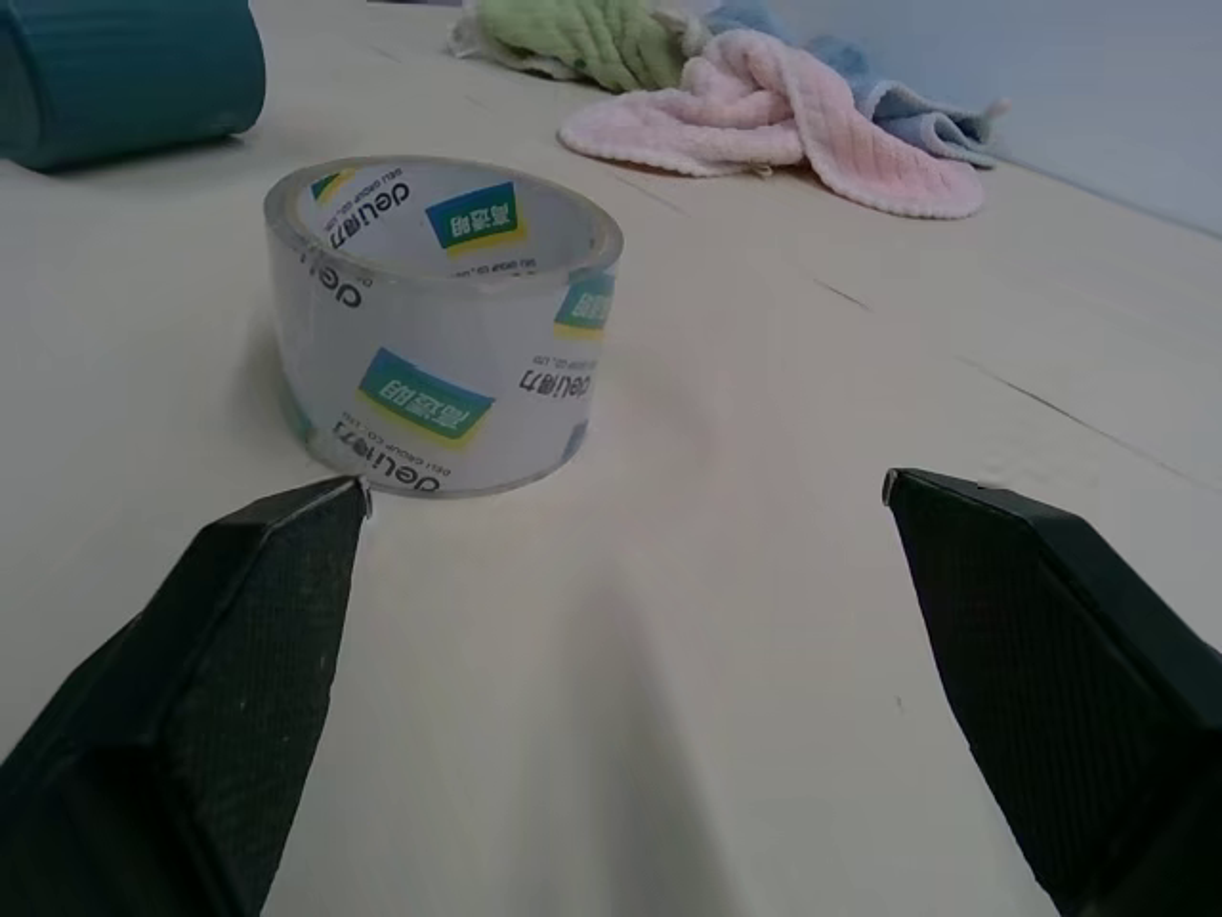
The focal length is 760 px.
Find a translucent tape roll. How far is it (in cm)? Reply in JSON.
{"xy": [516, 256], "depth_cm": 23.2}
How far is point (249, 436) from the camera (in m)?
0.197
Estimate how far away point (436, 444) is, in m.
0.183
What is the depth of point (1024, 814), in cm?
7.2
